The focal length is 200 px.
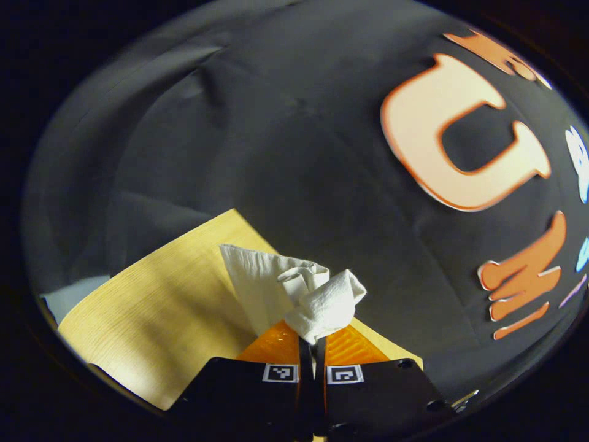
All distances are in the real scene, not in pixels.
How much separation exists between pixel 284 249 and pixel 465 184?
411 mm

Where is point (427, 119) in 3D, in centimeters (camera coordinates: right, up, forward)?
(17.8, 16.3, 19.0)

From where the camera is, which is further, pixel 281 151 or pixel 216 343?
pixel 281 151

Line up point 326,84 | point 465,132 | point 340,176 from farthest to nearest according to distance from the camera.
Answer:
point 340,176 > point 326,84 > point 465,132

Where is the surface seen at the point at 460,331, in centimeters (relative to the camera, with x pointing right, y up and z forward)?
(46.5, -36.5, 31.9)

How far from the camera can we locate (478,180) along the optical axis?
0.19 meters

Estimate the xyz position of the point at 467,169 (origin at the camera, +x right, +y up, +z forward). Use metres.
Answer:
(0.249, 0.090, 0.193)

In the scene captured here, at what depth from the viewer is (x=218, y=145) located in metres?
0.34

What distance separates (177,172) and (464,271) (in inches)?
25.05

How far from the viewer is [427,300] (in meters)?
0.33

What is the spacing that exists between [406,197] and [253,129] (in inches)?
11.81

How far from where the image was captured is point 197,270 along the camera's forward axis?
1.095 ft

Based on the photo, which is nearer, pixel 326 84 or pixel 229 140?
pixel 326 84

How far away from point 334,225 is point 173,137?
38.0 centimetres

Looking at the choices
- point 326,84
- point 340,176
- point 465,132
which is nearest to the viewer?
point 465,132

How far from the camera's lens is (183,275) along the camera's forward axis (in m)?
0.30

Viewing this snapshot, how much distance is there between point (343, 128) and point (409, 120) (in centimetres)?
10.5

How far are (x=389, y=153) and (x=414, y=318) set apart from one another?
0.45 meters

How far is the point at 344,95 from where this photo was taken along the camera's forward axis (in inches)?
9.32

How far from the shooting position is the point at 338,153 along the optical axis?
299 mm

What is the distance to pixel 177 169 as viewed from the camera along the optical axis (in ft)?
1.17

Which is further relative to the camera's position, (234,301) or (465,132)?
(234,301)

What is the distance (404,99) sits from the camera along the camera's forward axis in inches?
7.55
